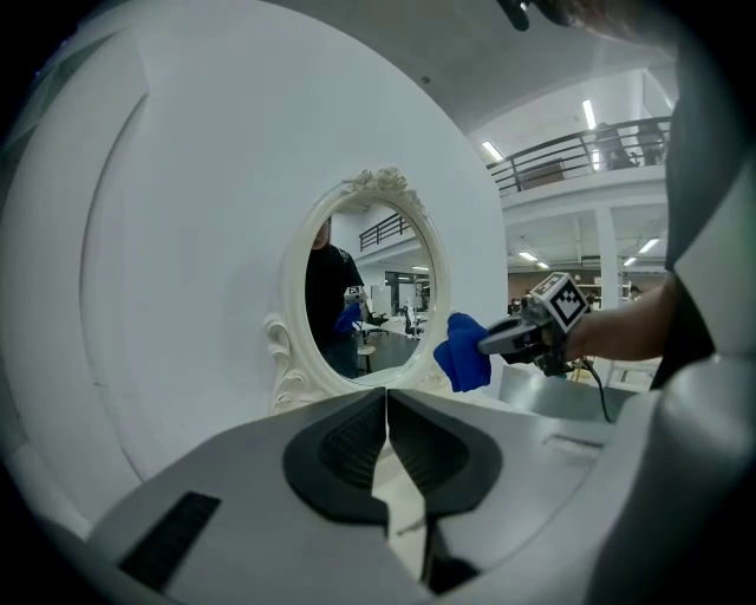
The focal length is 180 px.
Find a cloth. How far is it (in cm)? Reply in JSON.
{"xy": [464, 351], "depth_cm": 27.9}
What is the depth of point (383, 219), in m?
0.550
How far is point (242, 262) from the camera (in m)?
0.337
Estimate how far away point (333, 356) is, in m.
0.473
